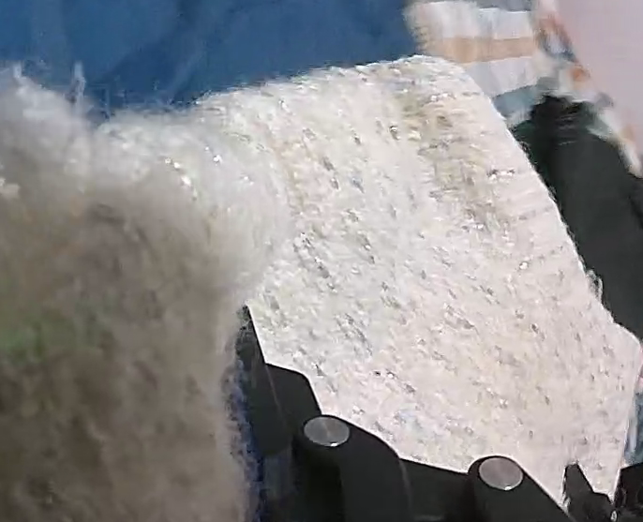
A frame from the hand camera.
Question: Checking: how far is the spot at pixel x=304, y=436 from my camera right now? Use inches. Just the number.
Answer: 3.3

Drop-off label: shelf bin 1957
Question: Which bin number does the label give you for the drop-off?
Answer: The label gives bin number 1957.

Question: Can you tell me whether the dark garment located at x=601, y=210 or the spot at pixel x=110, y=388 is closer to the camera?
Answer: spot at pixel x=110, y=388

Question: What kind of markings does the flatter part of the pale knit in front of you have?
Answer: Small grey and tan flecks

Question: Which is at a greater distance from the camera, the spot at pixel x=275, y=388 or the spot at pixel x=150, y=481?
Answer: spot at pixel x=275, y=388

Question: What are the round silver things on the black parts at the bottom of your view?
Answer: They look like metal fasteners, such as screws or pins, on my gripper.

Question: How far off is the spot at pixel x=295, y=431 from whoever took this picture? Use inches. Just the number.
Answer: 3.4

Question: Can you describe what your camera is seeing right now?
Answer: I see a pale, fuzzy knitted fabric close up, with part of it blurred on the left and a flatter speckled part beside it. Black gripper parts with round silver fasteners show at the bottom. Behind the knit are blue, dark and multicoloured fabrics, with a pale pink area in the top right corner.

